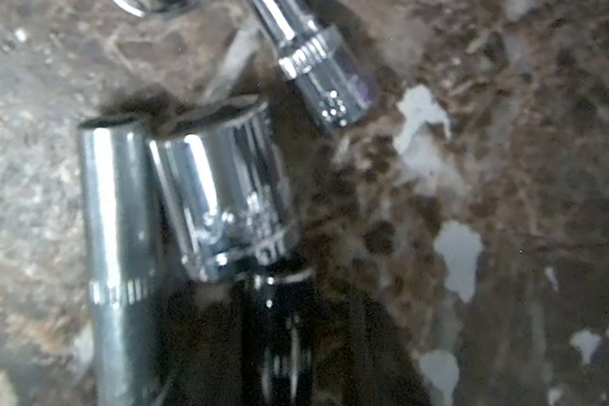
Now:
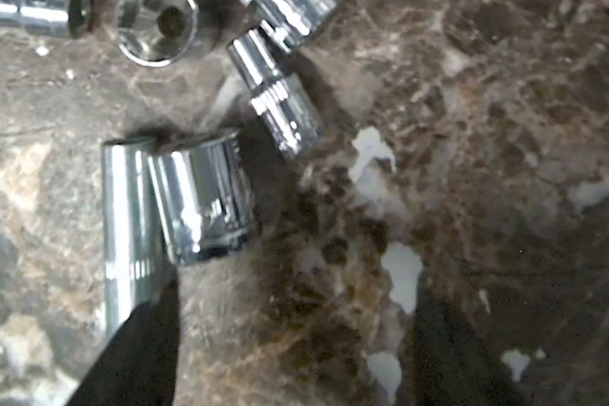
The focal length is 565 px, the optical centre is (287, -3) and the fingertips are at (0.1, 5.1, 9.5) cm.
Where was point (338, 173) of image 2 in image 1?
[381, 143]
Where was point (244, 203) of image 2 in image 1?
[284, 194]
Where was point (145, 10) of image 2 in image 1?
out of view
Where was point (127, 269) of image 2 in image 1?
[121, 289]
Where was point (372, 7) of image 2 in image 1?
out of view
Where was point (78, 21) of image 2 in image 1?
out of view
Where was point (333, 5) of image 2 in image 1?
out of view
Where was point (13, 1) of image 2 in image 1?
out of view
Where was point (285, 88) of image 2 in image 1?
[323, 44]
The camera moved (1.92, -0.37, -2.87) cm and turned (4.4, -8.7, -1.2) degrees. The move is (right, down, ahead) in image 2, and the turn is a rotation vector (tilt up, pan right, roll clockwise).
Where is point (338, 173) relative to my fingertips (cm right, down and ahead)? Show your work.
Match in image 1: (381, 143)
Lens distortion: small
Corrected for the turn = (381, 143) rotated by (-4.4, 8.7, 1.2) degrees = (472, 200)
Shift in x = 472 − 338 = 134 px
Pixels from centre = 472 − 287 = 185 px
Depth = (focal length × move right − pixels from centre × move ahead) ÷ shift = (565 × 1.92 − 185 × (-2.87)) ÷ 134 = (1084.8 − (-530.95)) ÷ 134 = 1615.75 ÷ 134 = 12.1 cm
Right of the camera ≈ 1.1 cm
Down from the camera ≈ 3.5 cm
From the fingertips = (right, down, depth) − fingertips = (1.1, 3.5, 12.1) − (0.1, 5.1, 9.5) = (1.0, -1.6, 2.6) cm
Between the fingers? no
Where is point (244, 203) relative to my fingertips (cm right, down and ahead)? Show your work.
Match in image 1: (284, 194)
Lens distortion: small
Corrected for the turn = (284, 194) rotated by (-4.4, 8.7, 1.2) degrees = (367, 247)
Shift in x = 367 − 244 = 123 px
Pixels from centre = 367 − 287 = 80 px
Depth = (focal length × move right − pixels from centre × move ahead) ÷ shift = (565 × 1.92 − 80 × (-2.87)) ÷ 123 = (1084.8 − (-229.6)) ÷ 123 = 1314.4 ÷ 123 = 10.7 cm
Right of the camera ≈ -0.8 cm
Down from the camera ≈ 3.6 cm
From the fingertips = (right, down, depth) − fingertips = (-0.8, 3.6, 10.7) − (0.1, 5.1, 9.5) = (-0.9, -1.5, 1.2) cm
Between the fingers? no
